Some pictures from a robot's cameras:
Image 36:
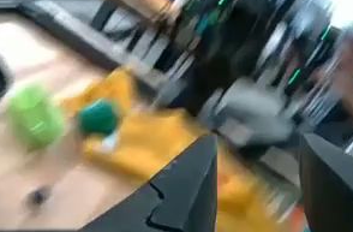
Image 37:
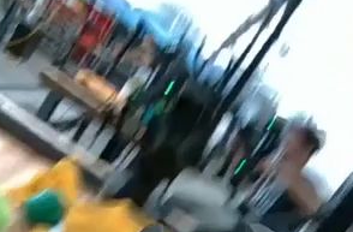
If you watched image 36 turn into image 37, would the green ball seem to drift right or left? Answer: left
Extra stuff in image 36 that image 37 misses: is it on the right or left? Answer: left
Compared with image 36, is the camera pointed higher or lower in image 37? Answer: higher
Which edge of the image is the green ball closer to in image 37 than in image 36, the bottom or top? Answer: bottom
